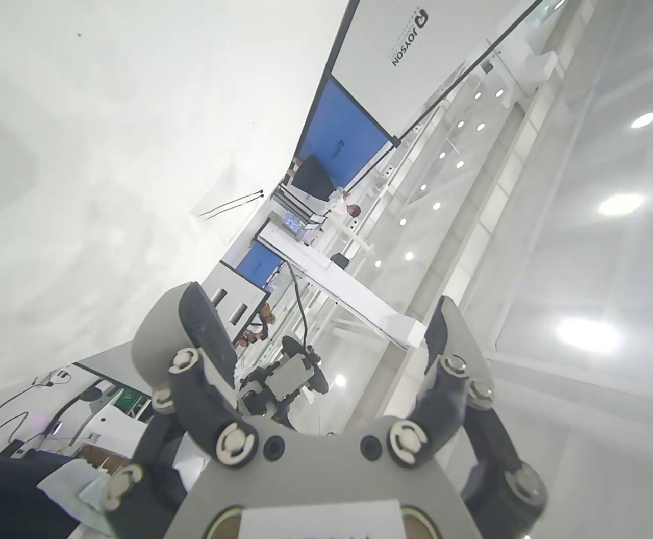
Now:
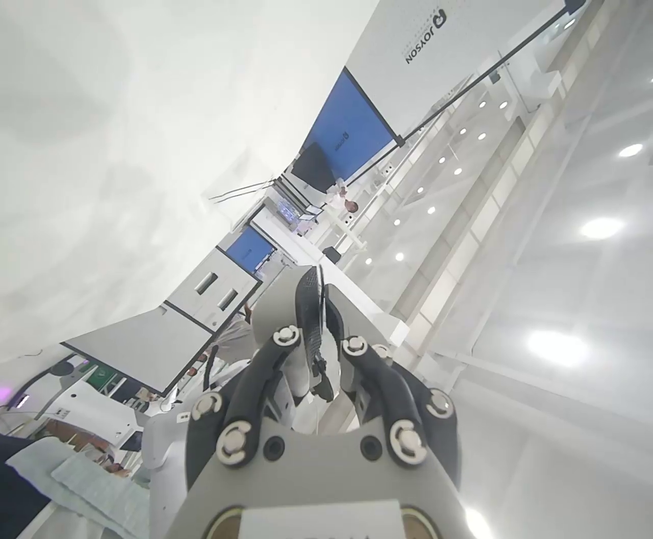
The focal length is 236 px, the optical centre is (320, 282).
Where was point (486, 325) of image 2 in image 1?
[508, 318]
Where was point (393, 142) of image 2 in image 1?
[388, 143]
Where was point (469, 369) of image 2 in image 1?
[495, 366]
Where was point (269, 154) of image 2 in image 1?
[258, 167]
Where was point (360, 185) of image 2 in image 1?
[361, 189]
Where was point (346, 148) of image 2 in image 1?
[343, 155]
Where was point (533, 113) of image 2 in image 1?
[532, 96]
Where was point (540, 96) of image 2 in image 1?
[536, 79]
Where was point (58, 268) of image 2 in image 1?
[53, 291]
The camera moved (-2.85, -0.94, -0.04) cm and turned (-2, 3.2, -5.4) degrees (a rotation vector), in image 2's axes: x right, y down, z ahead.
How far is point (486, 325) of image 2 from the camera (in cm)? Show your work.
Match in image 1: (508, 318)
Lens distortion: small
With the camera's turn undone = (508, 318) rotated by (2, -3.2, 5.4) degrees = (483, 324)
Parallax in x = 483 − 486 = -3 px, too small to triangulate
Depth by eye ≈ 299.8 cm
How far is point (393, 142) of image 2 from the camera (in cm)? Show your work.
Match in image 1: (388, 143)
Lens distortion: small
With the camera's turn undone = (388, 143) rotated by (2, -3.2, 5.4) degrees = (388, 141)
Parallax in x = 388 − 393 = -5 px, too small to triangulate
Depth by eye ≈ 214.6 cm
